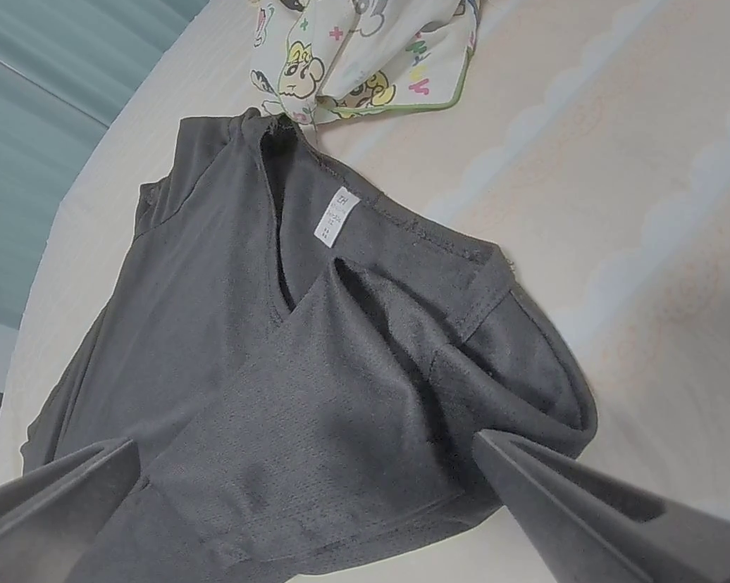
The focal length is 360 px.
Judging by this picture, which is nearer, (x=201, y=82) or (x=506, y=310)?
(x=506, y=310)

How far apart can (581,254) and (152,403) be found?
268 millimetres

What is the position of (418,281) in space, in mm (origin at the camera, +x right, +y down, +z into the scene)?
(23, -4, 157)

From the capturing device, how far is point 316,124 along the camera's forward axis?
0.24 metres

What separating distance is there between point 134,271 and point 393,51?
1.018 feet

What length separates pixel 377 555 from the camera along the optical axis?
11.3cm

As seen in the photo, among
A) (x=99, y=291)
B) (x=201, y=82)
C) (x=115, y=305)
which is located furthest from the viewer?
(x=201, y=82)

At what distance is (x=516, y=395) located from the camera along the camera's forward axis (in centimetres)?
11.9

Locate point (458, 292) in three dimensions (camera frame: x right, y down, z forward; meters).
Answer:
(0.037, 0.001, 0.144)

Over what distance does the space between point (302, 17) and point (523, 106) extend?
146mm

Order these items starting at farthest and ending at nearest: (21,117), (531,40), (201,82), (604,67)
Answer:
(21,117)
(201,82)
(531,40)
(604,67)

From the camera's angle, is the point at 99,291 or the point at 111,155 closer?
the point at 99,291

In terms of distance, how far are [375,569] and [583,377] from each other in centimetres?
9.9

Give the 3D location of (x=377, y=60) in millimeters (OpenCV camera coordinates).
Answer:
(11, -126, 179)

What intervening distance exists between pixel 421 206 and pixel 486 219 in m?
0.03

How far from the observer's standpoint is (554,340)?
4.67 inches

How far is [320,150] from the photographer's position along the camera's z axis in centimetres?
23.2

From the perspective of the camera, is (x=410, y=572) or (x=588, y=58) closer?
(x=410, y=572)

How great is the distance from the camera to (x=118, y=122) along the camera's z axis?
927 mm

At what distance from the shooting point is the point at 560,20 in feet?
0.52

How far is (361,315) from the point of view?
14.4 cm

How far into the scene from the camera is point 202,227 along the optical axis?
0.902ft

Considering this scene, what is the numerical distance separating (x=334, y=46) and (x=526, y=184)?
0.418 ft
